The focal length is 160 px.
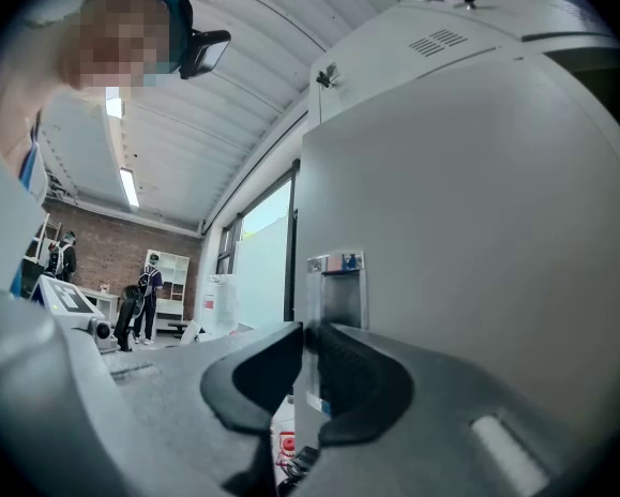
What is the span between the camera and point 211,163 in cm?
196.4

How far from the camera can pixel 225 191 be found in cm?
247.2

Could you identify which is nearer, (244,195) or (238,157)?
(238,157)

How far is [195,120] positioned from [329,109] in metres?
2.090

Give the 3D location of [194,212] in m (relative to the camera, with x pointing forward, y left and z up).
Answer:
(3.265, 2.709, 0.817)

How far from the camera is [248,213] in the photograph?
2660 mm

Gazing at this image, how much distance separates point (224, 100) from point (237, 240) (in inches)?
83.63

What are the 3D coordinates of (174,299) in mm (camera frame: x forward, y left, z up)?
(3120, 3231, -1242)

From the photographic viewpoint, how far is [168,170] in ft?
6.330

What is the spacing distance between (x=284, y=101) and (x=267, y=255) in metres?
1.672

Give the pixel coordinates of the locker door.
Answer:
(482, 235)

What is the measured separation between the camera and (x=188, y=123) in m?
1.299

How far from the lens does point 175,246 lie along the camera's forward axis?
3.396 metres

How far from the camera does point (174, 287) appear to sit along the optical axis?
3.184 metres

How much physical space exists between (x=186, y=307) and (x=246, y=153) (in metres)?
3.776

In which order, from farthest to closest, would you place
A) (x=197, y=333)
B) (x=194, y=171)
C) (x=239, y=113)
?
(x=194, y=171), (x=239, y=113), (x=197, y=333)

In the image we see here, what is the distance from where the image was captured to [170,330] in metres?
1.484

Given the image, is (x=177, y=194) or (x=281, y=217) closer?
(x=281, y=217)
